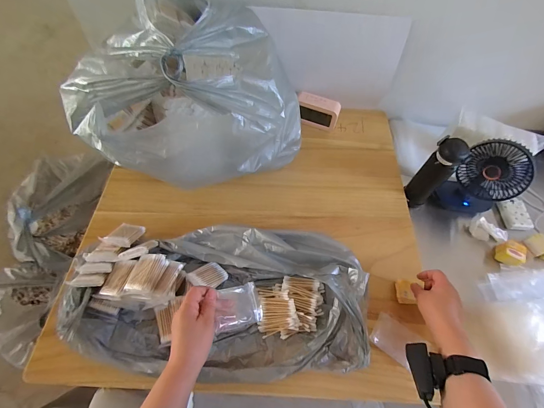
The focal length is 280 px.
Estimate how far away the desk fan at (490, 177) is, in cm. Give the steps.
Edge pixels: (434, 200), (532, 154)
Real size ~ 27.7 cm
Apparent size = sqrt((532 - 434)**2 + (200 - 154)**2) = 108 px
Distance = focal length * real size / apparent size = 280 * 27.7 / 108 = 71.8 cm
